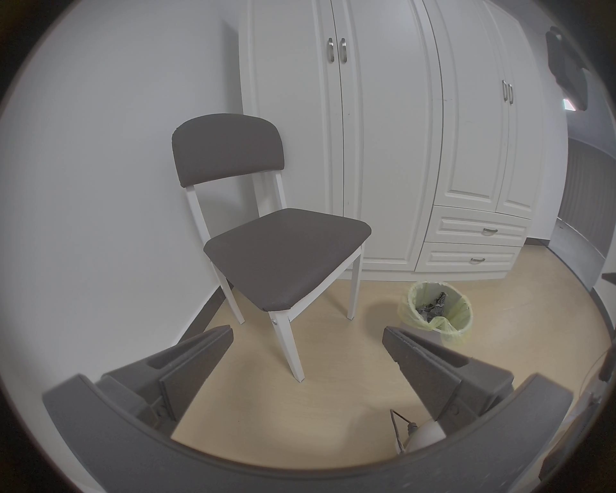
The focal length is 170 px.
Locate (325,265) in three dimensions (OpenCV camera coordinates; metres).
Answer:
(0.035, 0.036, 0.326)

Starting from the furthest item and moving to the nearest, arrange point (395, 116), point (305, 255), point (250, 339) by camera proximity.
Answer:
point (250, 339) > point (395, 116) > point (305, 255)

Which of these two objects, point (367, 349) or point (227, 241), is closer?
point (227, 241)

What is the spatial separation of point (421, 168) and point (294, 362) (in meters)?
0.80

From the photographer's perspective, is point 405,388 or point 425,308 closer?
point 405,388

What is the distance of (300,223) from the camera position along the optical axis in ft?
1.68

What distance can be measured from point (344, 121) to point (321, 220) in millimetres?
393

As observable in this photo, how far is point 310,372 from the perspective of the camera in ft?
1.64

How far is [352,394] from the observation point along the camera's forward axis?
0.42m

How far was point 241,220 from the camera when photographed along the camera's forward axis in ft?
3.16

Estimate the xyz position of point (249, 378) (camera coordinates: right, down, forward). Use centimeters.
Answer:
(-20.7, 46.6, 47.6)

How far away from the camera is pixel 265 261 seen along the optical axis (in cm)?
34.4

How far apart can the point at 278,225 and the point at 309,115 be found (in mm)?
438

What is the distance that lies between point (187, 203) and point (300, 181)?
479 millimetres

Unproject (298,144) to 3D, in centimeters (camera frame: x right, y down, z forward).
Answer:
(-3.7, -40.3, 58.9)

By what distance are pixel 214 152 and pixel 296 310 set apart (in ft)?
1.57

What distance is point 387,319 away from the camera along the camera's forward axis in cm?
66.0

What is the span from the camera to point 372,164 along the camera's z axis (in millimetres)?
581

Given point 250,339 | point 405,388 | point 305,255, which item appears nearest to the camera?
point 305,255

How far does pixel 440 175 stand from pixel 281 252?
699 mm

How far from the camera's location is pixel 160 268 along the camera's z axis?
470mm

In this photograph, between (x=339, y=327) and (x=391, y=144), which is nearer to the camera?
(x=391, y=144)

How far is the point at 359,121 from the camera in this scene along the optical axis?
19.95 inches
